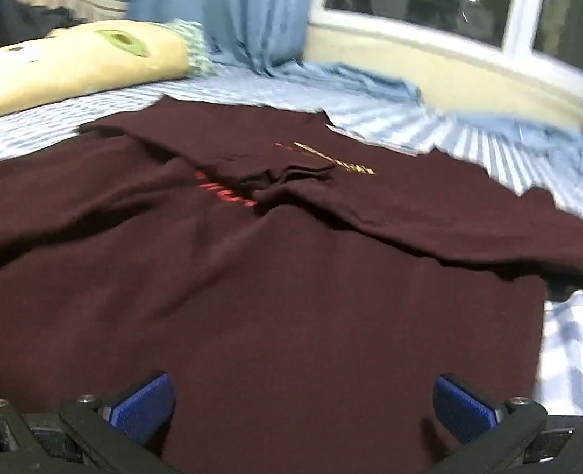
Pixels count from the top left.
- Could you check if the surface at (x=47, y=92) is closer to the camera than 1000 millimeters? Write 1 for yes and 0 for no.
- 1
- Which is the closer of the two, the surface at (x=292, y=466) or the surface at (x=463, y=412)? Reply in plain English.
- In the depth comparison of the surface at (x=292, y=466) and the surface at (x=463, y=412), the closer one is the surface at (x=463, y=412).
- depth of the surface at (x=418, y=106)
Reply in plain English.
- The surface at (x=418, y=106) appears at a camera distance of 1338 millimeters.
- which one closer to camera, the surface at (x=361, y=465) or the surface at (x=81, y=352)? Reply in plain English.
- Between the surface at (x=81, y=352) and the surface at (x=361, y=465), the nearer to the camera turns out to be the surface at (x=361, y=465).
